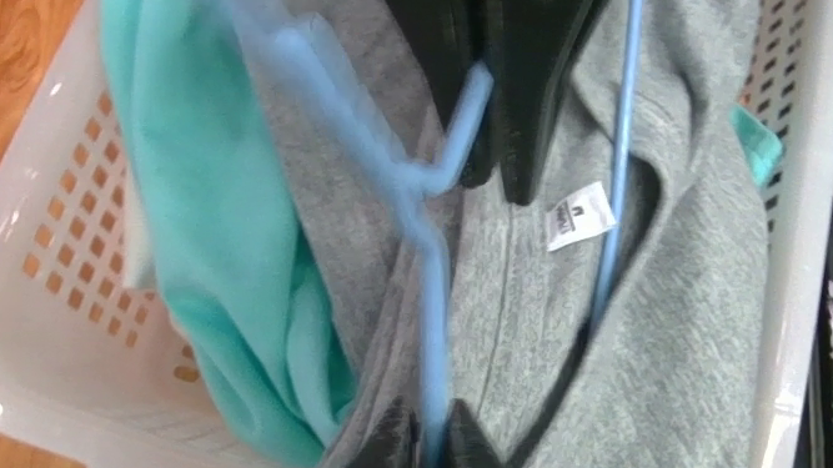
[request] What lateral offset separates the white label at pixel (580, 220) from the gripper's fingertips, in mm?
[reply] 39 mm to the right, approximately.
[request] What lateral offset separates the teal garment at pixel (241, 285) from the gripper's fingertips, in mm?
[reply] 58 mm to the left, approximately.
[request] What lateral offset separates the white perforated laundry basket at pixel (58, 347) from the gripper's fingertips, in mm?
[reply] 127 mm to the left, approximately.
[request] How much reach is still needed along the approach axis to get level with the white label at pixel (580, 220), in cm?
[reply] Around 7.9 cm forward.
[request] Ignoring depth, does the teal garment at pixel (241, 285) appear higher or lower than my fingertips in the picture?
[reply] The teal garment at pixel (241, 285) is higher in the picture.
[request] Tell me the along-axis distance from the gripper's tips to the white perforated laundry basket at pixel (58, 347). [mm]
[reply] The white perforated laundry basket at pixel (58, 347): 85 mm.
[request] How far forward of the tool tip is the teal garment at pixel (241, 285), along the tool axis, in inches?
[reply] Around 3.3 in forward.
